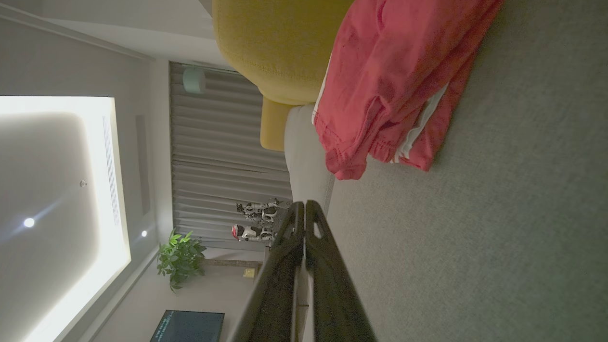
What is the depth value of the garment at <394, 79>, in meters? ~0.15 m.
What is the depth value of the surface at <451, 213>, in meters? ~0.16 m.
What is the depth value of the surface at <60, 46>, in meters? ~1.98 m.
